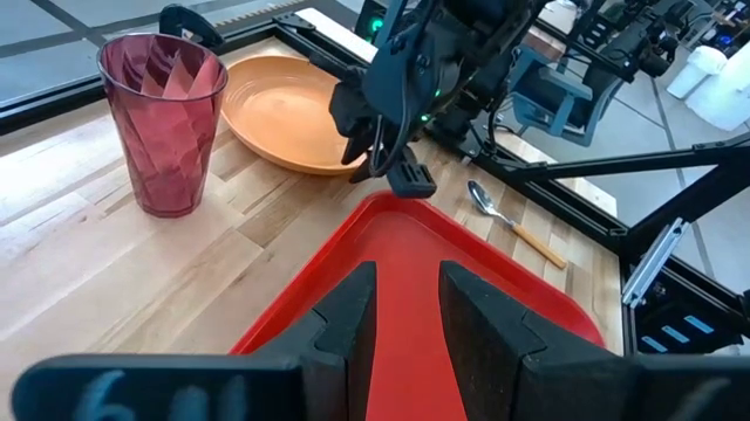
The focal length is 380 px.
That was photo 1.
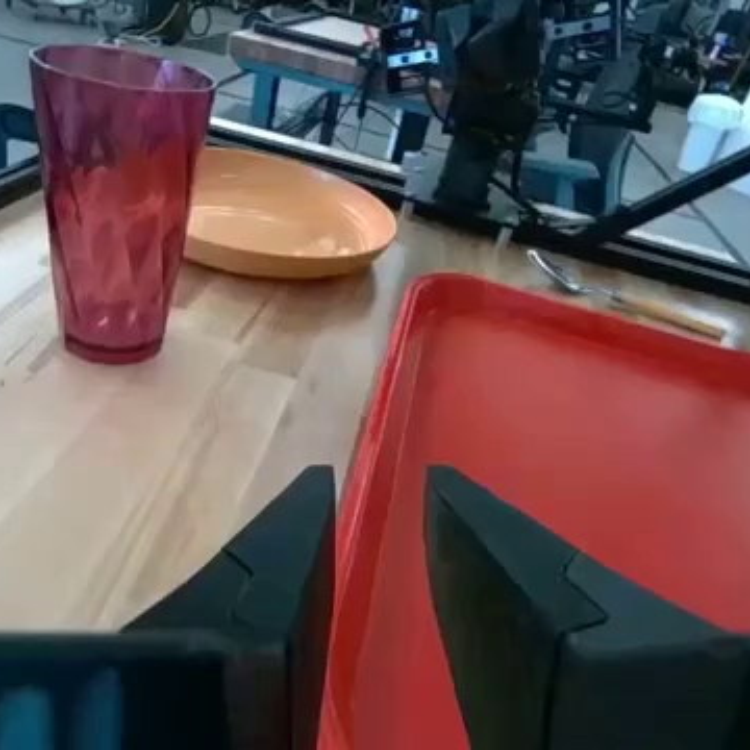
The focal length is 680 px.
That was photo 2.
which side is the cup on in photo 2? left
